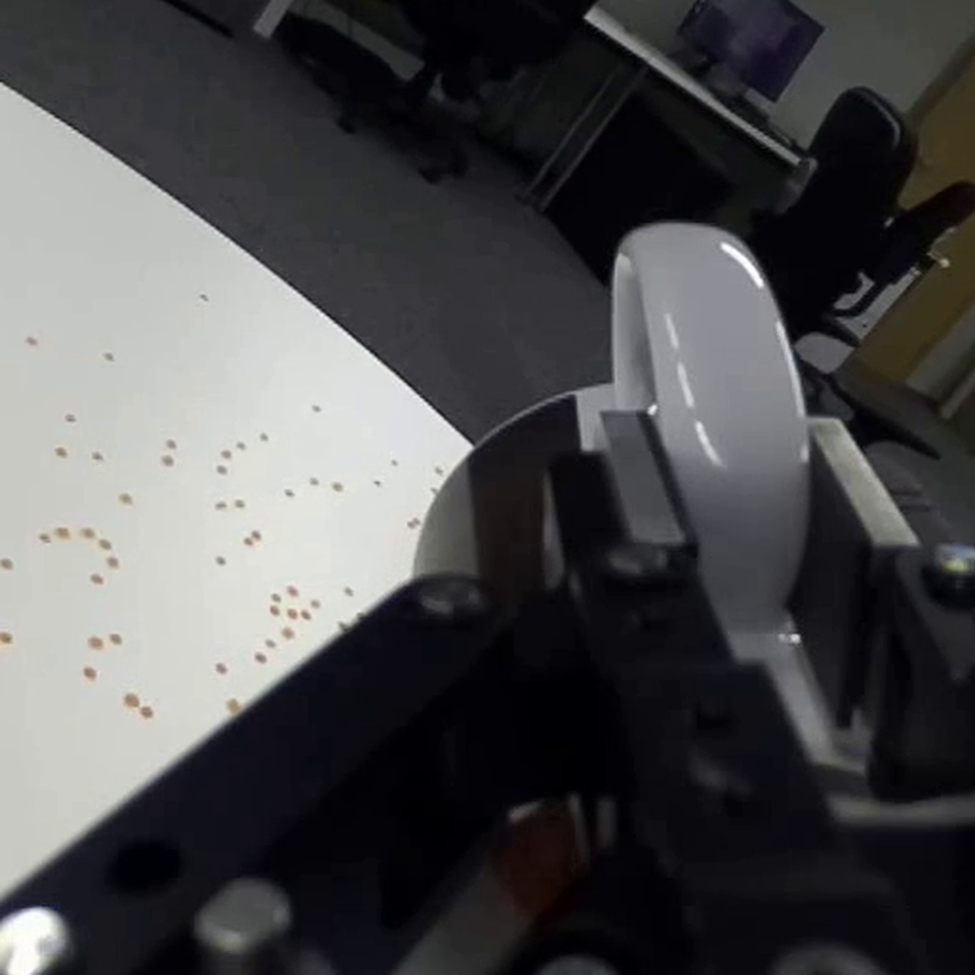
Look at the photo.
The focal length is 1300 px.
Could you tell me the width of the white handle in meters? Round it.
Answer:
0.02 m
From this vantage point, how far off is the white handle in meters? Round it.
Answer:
0.16 m
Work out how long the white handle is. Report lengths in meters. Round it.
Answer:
0.05 m
